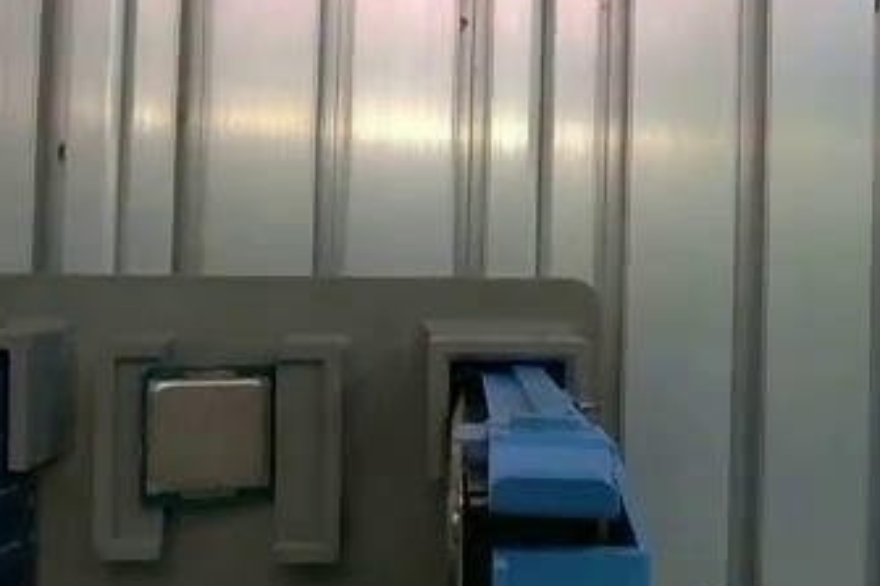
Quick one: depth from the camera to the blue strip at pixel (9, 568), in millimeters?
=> The depth is 269 mm.
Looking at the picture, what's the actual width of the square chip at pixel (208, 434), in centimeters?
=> It measures about 3.2 cm.
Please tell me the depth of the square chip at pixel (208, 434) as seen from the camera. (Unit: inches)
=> Close to 10.9 in.
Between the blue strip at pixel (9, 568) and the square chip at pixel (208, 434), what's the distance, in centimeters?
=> About 6.1 cm.
